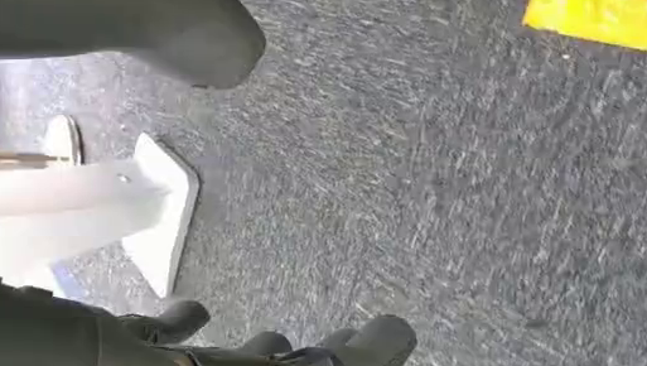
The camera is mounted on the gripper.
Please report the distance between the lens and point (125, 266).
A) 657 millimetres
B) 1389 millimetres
B

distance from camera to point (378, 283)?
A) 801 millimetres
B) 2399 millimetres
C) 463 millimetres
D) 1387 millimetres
A

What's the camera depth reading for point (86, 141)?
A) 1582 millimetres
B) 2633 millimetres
A

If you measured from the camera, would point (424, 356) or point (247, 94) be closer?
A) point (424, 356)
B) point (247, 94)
A

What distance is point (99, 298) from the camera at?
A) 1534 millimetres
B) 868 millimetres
A

